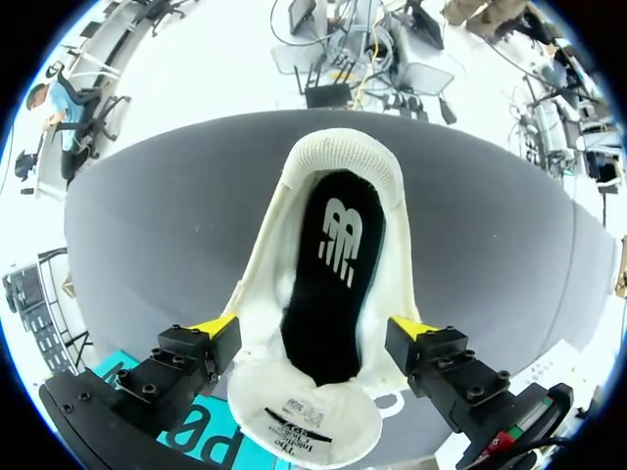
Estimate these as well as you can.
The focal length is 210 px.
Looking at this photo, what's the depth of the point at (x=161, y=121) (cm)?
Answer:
92.9 cm
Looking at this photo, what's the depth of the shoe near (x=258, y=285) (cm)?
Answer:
10.7 cm
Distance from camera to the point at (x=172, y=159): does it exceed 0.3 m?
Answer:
no
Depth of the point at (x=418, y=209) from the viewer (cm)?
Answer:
17.5 cm
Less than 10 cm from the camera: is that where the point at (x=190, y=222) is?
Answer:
no
